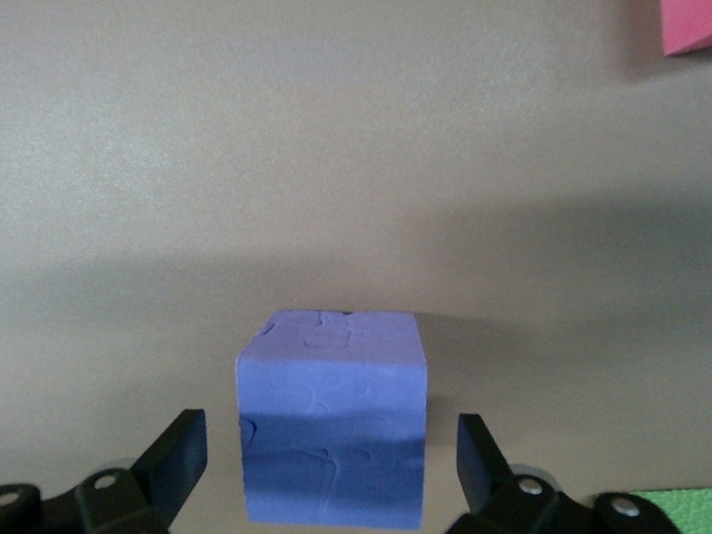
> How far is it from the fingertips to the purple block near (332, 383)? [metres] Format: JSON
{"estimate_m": 0.046}
